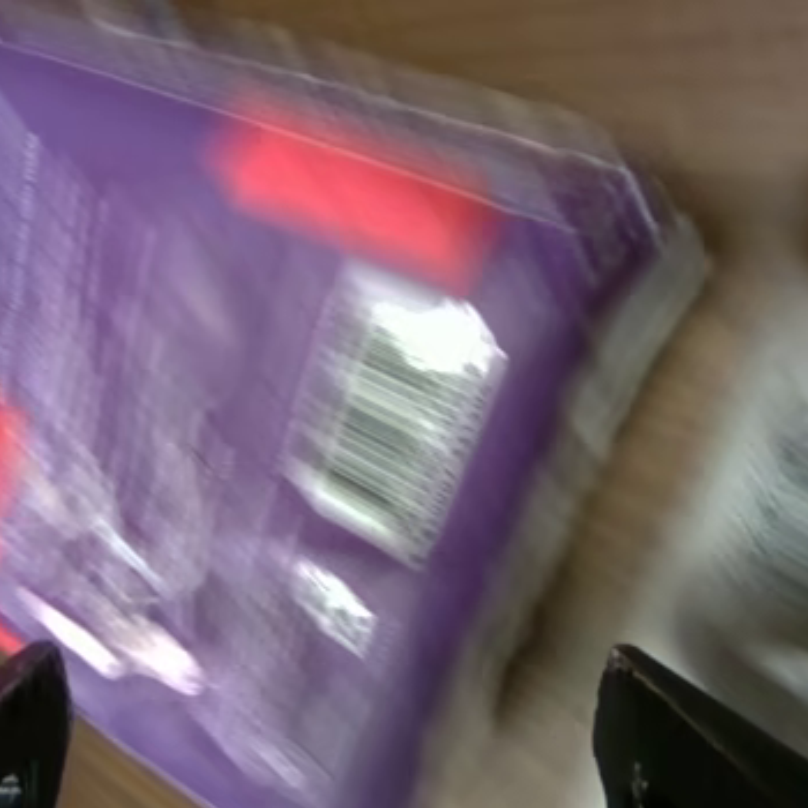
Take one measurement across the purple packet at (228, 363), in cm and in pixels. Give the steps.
True size ~ 14.9 cm
Opposite edges: (124, 746), (314, 51)
Size in the image = sqrt((314 - 124)**2 + (746 - 51)**2) = 721 px
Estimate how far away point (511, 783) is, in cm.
16.0
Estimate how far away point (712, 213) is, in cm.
12.0
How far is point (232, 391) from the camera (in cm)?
10.9
